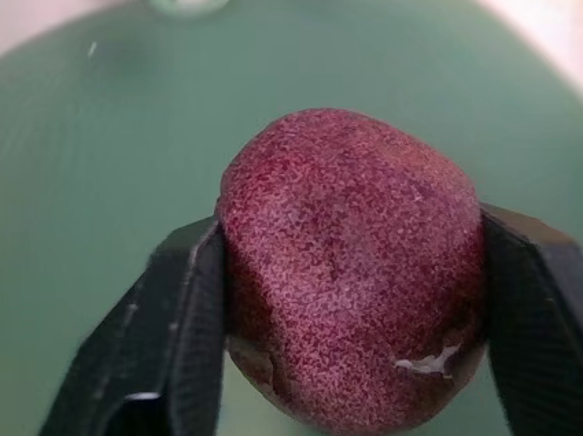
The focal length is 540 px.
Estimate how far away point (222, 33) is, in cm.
20.5
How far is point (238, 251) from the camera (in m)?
0.086
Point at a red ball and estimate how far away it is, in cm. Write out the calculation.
Pixel: (351, 224)
Opposite edges: (230, 279), (482, 267)
Apparent size = sqrt((482 - 230)**2 + (279 - 267)**2) = 252 px
Physical size ~ 4.0 cm
Distance = focal length * physical size / apparent size = 540 * 4.0 / 252 = 8.6 cm
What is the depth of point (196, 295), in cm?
7.3
